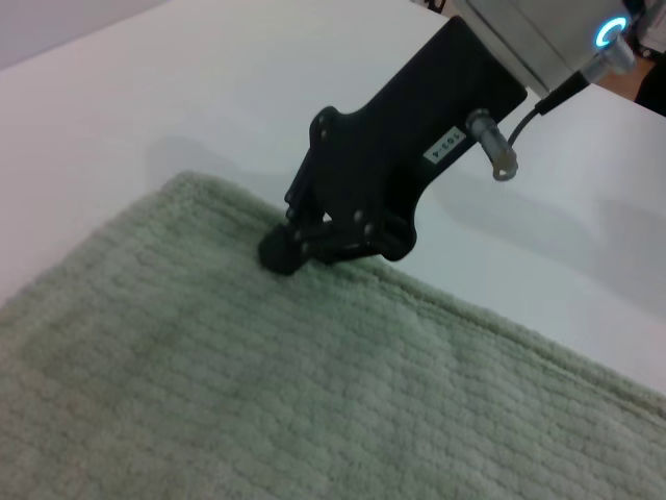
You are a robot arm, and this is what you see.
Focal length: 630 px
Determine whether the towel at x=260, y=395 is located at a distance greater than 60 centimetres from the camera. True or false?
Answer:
false
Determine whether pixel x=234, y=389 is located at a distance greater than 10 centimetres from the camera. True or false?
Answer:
true
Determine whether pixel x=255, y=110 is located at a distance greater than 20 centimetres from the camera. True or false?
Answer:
true
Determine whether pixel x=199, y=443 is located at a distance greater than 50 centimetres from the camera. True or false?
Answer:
false
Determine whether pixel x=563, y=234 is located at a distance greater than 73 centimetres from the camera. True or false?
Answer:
false
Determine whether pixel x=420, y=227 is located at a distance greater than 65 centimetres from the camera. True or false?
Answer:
false
